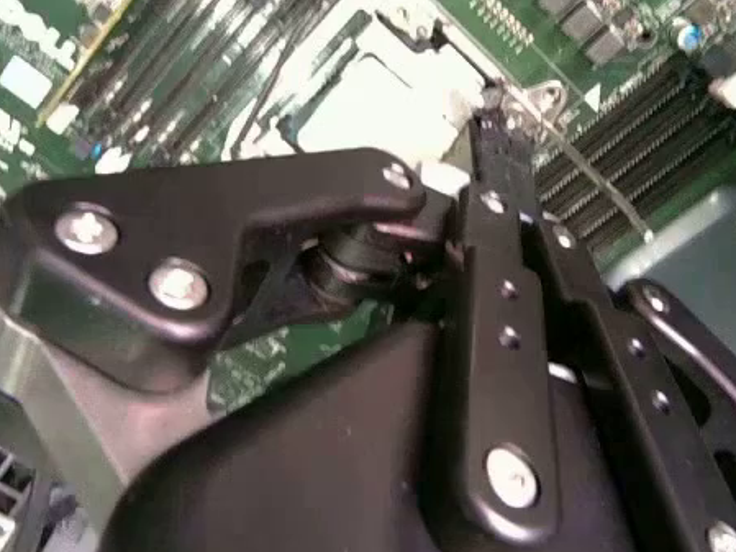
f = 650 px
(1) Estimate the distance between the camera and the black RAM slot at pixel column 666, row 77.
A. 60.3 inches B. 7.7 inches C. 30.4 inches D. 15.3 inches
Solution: B
